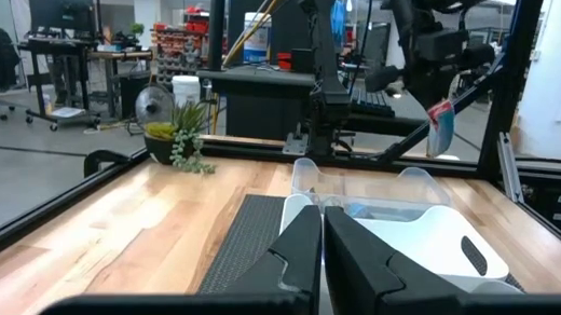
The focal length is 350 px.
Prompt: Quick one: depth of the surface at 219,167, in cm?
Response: It's roughly 72.8 centimeters from the lens.

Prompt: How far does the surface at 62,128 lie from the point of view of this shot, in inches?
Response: Roughly 143.3 inches from the viewpoint.

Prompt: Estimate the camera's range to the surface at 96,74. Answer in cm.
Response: 425.3 centimeters.

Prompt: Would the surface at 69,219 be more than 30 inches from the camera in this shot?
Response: No.

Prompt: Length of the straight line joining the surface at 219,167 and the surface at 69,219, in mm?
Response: It's about 288 millimeters.

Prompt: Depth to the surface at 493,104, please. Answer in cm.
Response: The surface at 493,104 sits about 71.1 centimeters away.

